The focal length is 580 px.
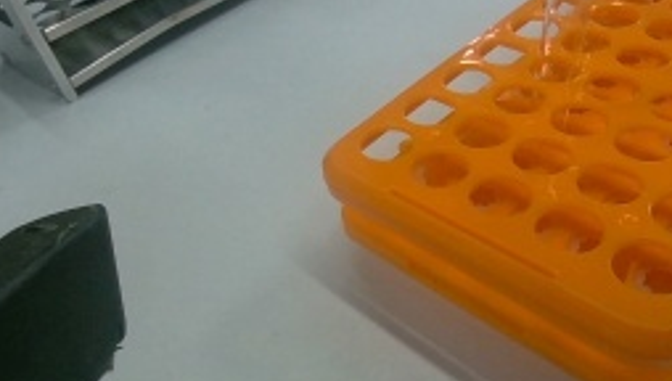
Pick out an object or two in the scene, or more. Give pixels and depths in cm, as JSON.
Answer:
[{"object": "orange plastic rack", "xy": [596, 175], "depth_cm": 16.9}]

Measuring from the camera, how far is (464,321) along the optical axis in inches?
7.64

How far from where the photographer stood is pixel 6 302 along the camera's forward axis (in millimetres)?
63

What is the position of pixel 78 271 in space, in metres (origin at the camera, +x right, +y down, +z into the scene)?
(-0.034, 0.011, 0.076)

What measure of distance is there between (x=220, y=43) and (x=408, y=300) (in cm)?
24.2

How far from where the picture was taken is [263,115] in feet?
1.017

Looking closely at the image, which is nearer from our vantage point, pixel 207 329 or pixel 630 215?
pixel 630 215

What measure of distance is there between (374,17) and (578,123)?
0.211m

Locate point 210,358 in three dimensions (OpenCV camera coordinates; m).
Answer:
(-0.044, 0.059, 0.201)

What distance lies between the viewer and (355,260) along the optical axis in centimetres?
22.3

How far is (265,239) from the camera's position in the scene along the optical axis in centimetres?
24.0

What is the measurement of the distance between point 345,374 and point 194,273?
3.15 inches

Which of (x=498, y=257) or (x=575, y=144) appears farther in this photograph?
(x=575, y=144)

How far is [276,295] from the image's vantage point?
217 mm

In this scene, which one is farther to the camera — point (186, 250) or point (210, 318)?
point (186, 250)

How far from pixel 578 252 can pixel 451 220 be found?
1.40 inches

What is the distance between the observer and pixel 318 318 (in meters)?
0.205

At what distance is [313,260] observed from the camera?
0.744 feet
